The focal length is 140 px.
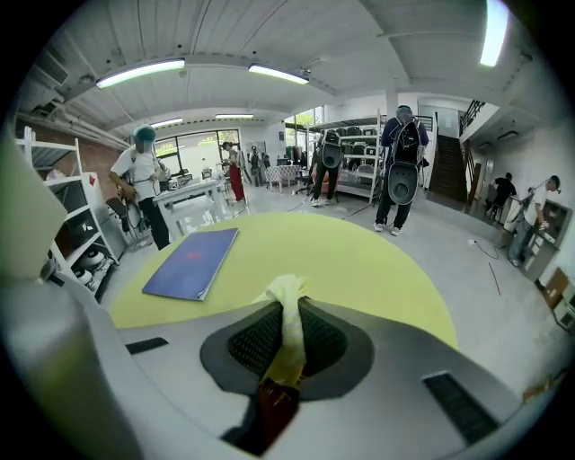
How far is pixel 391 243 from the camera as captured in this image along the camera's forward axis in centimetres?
27.2

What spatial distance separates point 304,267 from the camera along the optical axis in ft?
0.76

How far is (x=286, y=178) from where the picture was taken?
3968mm

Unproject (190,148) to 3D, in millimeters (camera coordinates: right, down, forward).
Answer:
(-4047, -3430, 4247)

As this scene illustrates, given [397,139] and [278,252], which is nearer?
[278,252]

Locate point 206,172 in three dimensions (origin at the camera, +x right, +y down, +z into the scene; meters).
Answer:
(-0.821, -0.591, 1.147)

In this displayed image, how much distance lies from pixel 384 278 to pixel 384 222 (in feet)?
6.51

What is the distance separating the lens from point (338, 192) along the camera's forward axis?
364.0cm

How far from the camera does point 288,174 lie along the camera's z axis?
12.985 ft

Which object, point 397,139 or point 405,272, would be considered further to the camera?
point 397,139

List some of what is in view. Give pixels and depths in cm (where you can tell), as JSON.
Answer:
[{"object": "book", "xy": [192, 263], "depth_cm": 23.8}, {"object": "cloth", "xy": [287, 301]}]

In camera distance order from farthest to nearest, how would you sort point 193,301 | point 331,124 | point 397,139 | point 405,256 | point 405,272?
point 331,124
point 397,139
point 405,256
point 405,272
point 193,301

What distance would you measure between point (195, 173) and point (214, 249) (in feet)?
20.80

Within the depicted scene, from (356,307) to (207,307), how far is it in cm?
20.7

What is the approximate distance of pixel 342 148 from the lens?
2771 mm

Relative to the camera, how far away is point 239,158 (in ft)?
9.75

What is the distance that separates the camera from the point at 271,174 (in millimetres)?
4009

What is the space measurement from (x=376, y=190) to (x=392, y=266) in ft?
11.18
